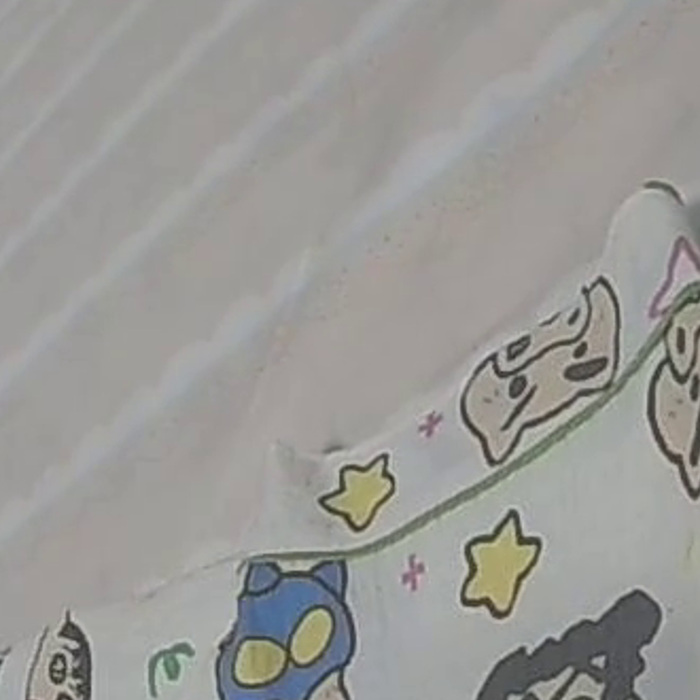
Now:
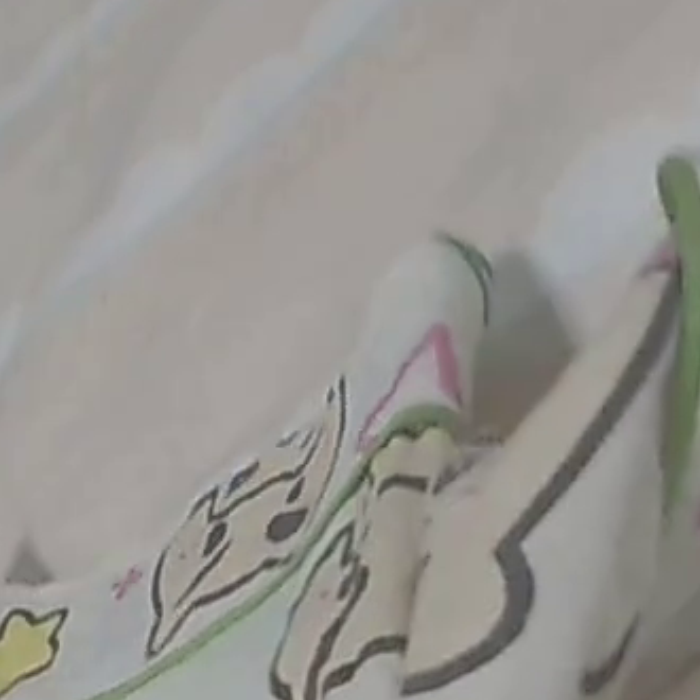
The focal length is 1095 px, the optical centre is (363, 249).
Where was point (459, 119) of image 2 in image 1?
[652, 113]
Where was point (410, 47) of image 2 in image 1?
[616, 68]
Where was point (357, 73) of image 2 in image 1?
[578, 84]
